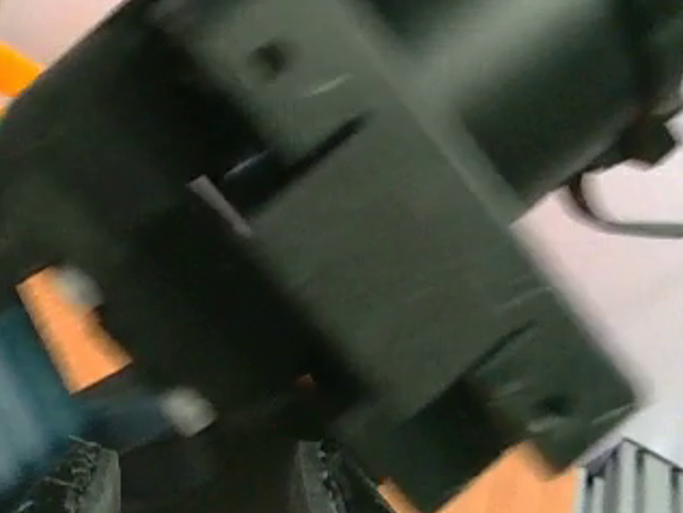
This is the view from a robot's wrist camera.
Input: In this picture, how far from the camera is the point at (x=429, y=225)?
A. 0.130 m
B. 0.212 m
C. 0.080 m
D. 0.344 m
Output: C
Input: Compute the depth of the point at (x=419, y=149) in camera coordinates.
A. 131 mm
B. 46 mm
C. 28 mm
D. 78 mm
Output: D
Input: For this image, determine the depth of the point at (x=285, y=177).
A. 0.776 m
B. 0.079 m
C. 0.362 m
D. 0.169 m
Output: B
